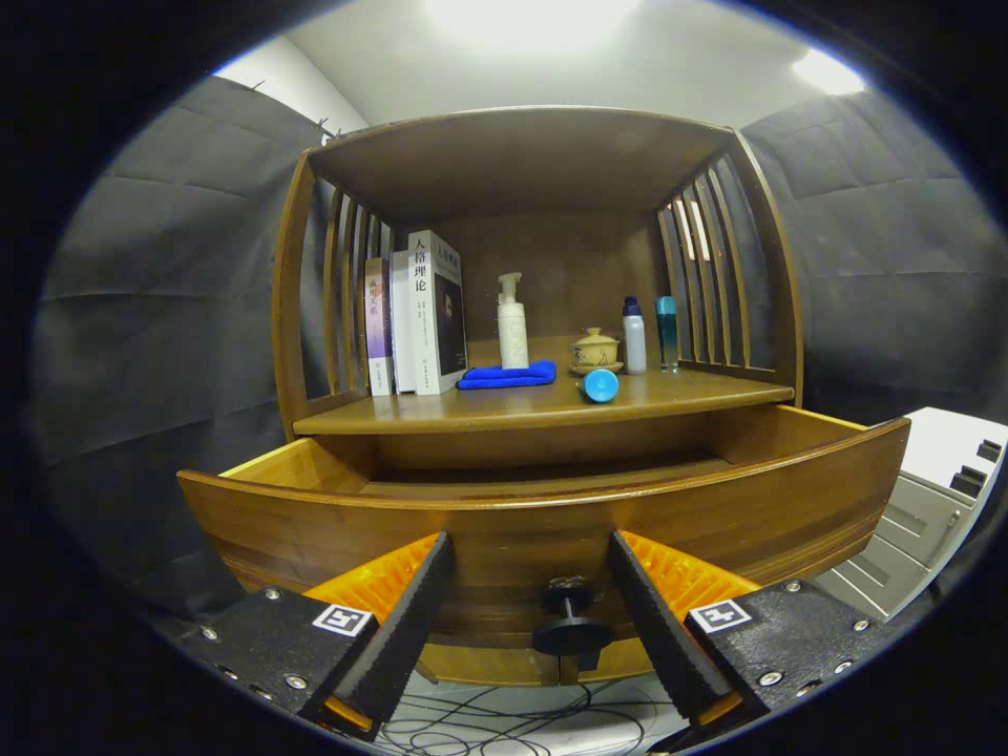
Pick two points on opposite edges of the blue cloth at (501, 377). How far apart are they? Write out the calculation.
Physical span ≈ 13.4 cm
Edges: (459, 382), (555, 371)
Span in the image = √((555 − 459)² + (382 − 371)²) = 97 px
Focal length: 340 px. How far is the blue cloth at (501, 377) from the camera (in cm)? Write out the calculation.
Depth = focal length × physical span / span in the image = 340 × 13.4 / 97 = 47.0 cm
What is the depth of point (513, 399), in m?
0.366
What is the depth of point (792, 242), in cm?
83.2
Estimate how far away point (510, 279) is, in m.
0.505
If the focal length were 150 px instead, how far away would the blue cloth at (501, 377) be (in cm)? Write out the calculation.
Depth = focal length × physical span / span in the image = 150 × 13.4 / 97 = 20.7 cm
